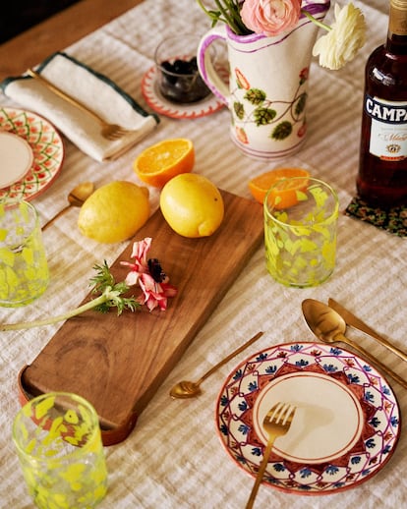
Q1. What is the distance between the camera and the lemon @ (114, 211)? In centimetres, please.
A1. About 138 cm

Q2. Need depth of the clear glass tumbler @ (180, 70) from the camera. In centimetres, please.
A2. About 157 cm

Q3. For my depth test, please say which of the gold fork @ (105, 126) and the yellow painted drinking glass @ (301, 231) is the farther object.
A3. The gold fork

Q4. I want to know how far the spot at pixel (283, 212) is from the lemon @ (114, 211). In centimetres, please.
A4. About 20 cm

